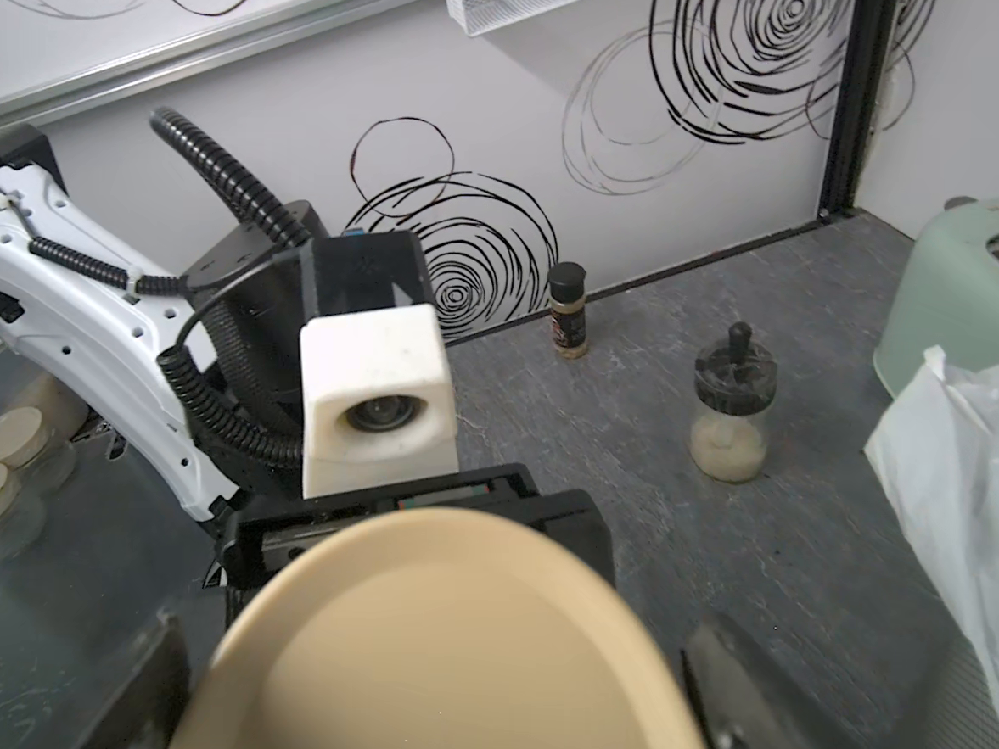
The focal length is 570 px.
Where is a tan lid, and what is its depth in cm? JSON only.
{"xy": [434, 679], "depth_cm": 8.0}
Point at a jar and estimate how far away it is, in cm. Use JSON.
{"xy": [735, 369], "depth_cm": 46.3}
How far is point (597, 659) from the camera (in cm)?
7.8
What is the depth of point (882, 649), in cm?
39.9
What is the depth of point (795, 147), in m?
0.75
